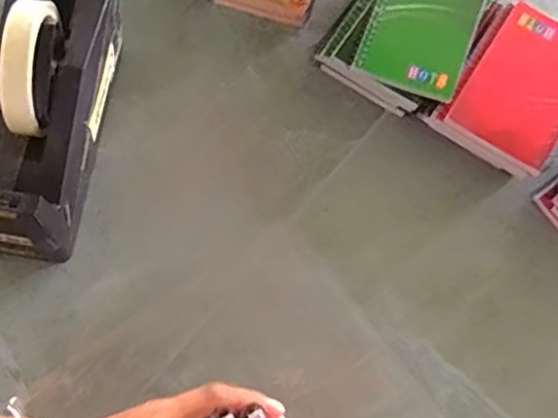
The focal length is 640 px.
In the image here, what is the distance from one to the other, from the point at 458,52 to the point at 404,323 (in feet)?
0.738

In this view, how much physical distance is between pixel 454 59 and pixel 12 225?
0.371 metres

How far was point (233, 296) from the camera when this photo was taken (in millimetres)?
487

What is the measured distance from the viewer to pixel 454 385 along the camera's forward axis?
491 mm

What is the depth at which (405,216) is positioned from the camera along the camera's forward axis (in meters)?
0.537

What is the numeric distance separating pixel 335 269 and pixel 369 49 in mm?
182

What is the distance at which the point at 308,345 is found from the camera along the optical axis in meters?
0.486

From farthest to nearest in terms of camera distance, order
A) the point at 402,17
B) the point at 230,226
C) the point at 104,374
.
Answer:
the point at 402,17 → the point at 230,226 → the point at 104,374

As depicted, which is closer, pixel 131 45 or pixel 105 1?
pixel 105 1

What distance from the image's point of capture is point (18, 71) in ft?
1.309

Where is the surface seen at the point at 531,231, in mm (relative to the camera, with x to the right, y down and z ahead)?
(193, 21, 549)

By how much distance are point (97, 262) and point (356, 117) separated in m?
0.249

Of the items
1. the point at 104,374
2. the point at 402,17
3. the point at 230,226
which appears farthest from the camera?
the point at 402,17

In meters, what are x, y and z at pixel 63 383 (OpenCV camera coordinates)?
(-0.159, 0.129, 0.439)

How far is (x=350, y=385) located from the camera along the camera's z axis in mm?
482

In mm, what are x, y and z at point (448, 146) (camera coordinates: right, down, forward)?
(133, -49, 563)

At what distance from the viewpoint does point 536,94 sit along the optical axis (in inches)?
21.85

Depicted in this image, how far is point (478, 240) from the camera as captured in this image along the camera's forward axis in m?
0.539

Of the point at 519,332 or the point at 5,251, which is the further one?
the point at 519,332

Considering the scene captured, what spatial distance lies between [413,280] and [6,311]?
31.4 centimetres

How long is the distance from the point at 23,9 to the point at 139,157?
0.488 ft

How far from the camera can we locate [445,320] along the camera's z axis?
508 mm
